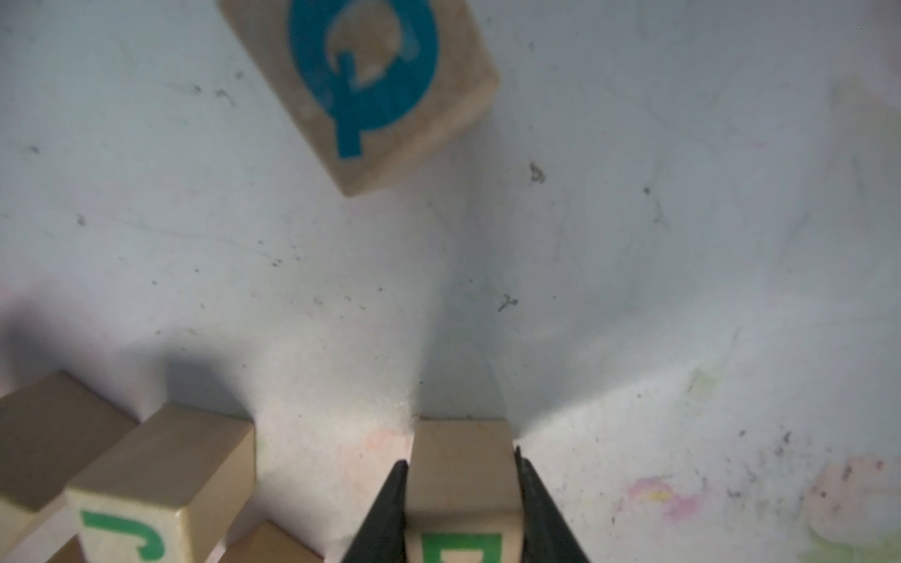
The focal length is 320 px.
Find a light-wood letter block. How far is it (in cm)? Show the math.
Location: (464, 495)
Endpoints: (406, 491), (520, 491)
Apparent size = 520 - 406 = 114 px
Real size ≈ 2.8 cm
Distance = focal length * real size / apparent size = 320 * 2.8 / 114 = 7.9 cm
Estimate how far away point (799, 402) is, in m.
0.10
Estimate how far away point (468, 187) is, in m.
0.08
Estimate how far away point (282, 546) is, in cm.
11.9
